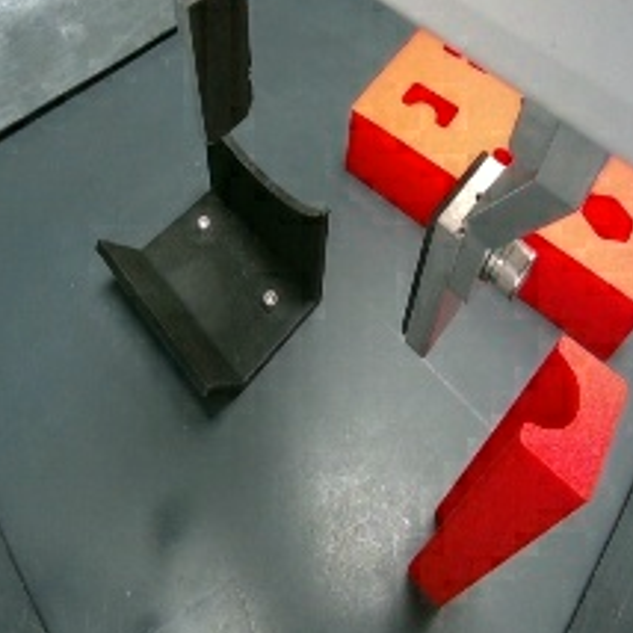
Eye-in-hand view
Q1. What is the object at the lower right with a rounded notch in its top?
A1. It is a tall red block with a curved cutout.

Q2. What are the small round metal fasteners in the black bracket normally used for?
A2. Holding parts together

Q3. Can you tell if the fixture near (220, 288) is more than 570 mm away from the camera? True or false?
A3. False.

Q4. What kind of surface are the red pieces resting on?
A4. A smooth, dark grey surface

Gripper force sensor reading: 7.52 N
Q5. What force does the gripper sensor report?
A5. 7.52 N

